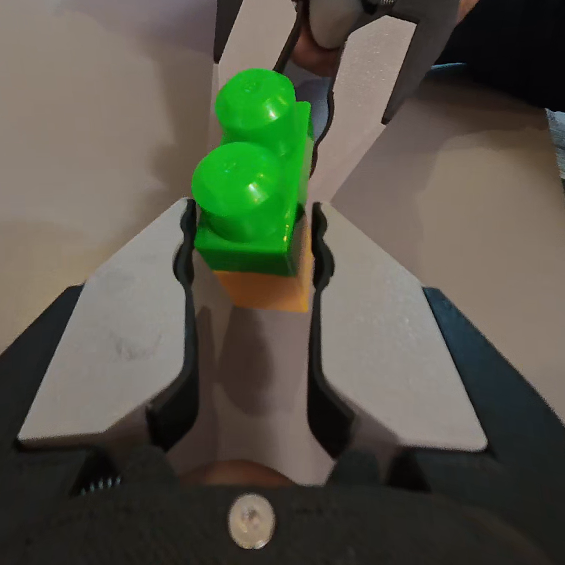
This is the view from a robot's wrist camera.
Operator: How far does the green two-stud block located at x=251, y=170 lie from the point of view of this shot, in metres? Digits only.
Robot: 0.108
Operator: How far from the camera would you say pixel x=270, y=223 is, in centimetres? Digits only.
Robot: 11.8
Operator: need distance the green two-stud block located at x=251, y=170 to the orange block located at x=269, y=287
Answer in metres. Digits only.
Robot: 0.049
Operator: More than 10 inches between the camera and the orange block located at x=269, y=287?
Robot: no
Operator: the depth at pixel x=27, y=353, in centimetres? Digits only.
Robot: 7.5
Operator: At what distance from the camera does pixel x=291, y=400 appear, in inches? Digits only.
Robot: 6.9
